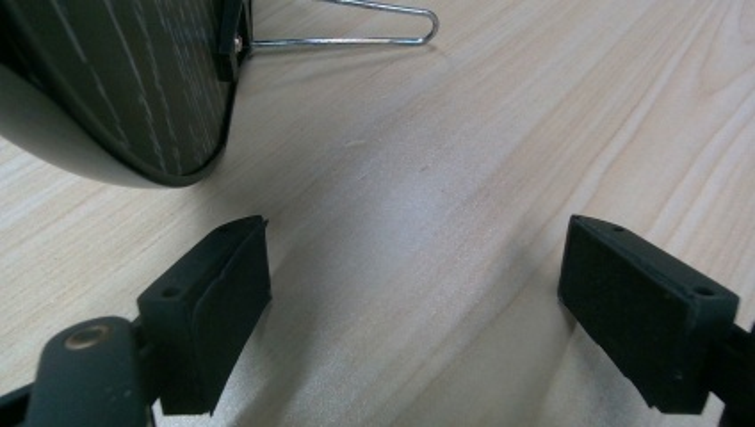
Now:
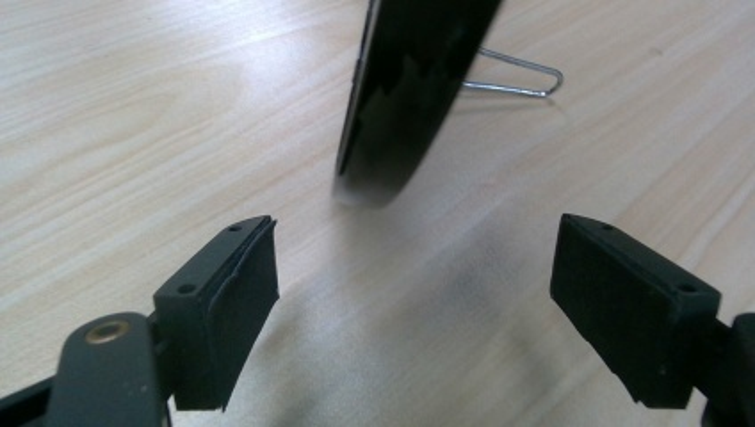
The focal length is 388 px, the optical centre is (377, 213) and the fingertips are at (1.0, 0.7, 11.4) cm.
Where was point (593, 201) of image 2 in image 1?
[479, 146]
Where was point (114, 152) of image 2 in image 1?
out of view
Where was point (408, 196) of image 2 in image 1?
[268, 172]
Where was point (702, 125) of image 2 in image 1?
[595, 50]
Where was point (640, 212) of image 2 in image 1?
[530, 150]
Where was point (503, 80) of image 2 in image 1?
[379, 32]
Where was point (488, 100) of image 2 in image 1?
[362, 55]
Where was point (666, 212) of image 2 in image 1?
[559, 146]
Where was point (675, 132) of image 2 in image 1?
[567, 61]
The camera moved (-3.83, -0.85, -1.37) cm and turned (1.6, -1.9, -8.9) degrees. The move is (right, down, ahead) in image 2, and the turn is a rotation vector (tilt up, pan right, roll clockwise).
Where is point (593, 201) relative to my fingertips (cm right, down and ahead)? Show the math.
In image 1: (479, 146)
Lens distortion: small
Without the rotation = (479, 146) rotated by (-1.6, 1.9, 8.9) degrees = (501, 174)
Disparity in x = 501 - 593 = -92 px
Pixels from centre = 501 - 377 = 124 px
Depth = (focal length × move right - pixels from centre × move ahead) / disparity = (388 × (-3.83) - 124 × (-1.37)) / (-92) = (-1486.04 - (-169.88)) / (-92) = -1316.16 / (-92) = 14.3 cm
Right of the camera = (x - centre x) × depth / focal length = (593 - 377) × 14.3 / 388 = 8.0 cm
Down from the camera = (y - centre y) × depth / focal length = (201 - 213) × 14.3 / 388 = -0.4 cm
From the fingertips = (right, down, depth) - fingertips = (8.0, -0.4, 14.3) - (1.0, 0.7, 11.4) = (7.0, -1.1, 2.9) cm
Between the fingers? no
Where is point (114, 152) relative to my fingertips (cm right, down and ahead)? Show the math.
In image 1: out of view, so can't triangulate
Depth by eye ≈ 13.9 cm
Right of the camera = (x - centre x) × depth / focal length = (114 - 377) × 13.9 / 388 = -9.4 cm
Down from the camera = (y - centre y) × depth / focal length = (152 - 213) × 13.9 / 388 = -2.2 cm
From the fingertips = (right, down, depth) - fingertips = (-9.4, -2.2, 13.9) - (1.0, 0.7, 11.4) = (-10.4, -2.9, 2.5) cm
Between the fingers? no
